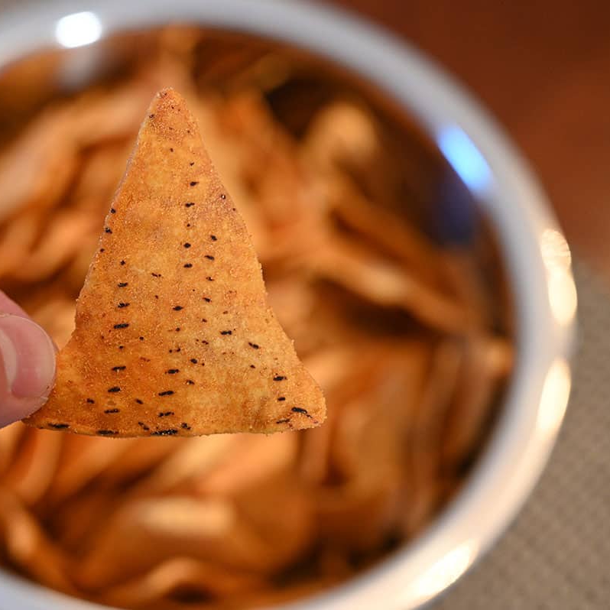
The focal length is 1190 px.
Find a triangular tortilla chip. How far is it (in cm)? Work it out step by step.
Location: (177, 309)
Edges: (161, 92), (186, 433)
Size in the image = √((186 - 161)² + (433 - 92)²) = 342 px
True size ≈ 6.1 cm
Depth = focal length · true size / size in the image = 1190 · 6.1 / 342 = 21.2 cm
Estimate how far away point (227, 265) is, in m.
0.21
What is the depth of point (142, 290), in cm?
21.2
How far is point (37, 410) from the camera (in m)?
0.21
